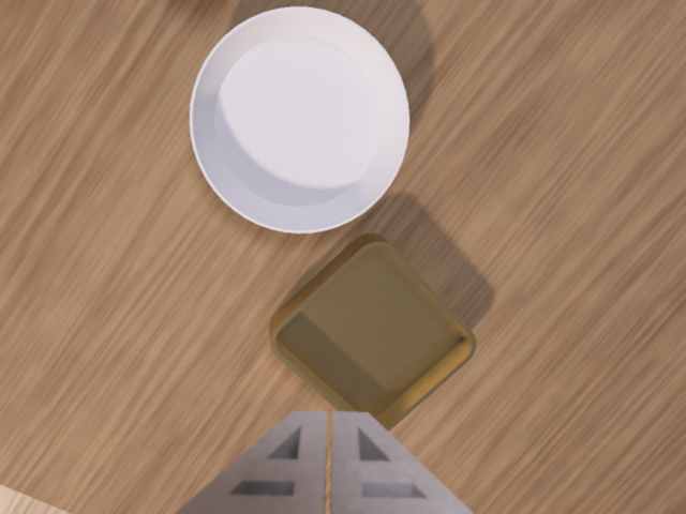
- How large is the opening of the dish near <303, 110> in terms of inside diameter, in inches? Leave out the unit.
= 5.8
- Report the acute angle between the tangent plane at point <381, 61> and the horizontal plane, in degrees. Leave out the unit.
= 59
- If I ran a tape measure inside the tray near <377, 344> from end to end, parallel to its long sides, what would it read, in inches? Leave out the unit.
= 5.2
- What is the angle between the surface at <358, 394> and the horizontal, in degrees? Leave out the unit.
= 0
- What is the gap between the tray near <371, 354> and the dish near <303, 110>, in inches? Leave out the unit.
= 0.9
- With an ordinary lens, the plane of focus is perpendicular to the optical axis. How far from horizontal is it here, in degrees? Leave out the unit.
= 20
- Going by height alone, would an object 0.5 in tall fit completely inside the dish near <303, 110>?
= yes
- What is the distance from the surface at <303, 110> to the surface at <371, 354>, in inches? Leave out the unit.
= 8.2
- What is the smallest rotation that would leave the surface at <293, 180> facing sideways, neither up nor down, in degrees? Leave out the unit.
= 90
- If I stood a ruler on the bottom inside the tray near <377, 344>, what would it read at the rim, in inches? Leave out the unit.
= 0.8
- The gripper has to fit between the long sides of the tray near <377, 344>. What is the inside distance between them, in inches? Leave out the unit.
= 4.6
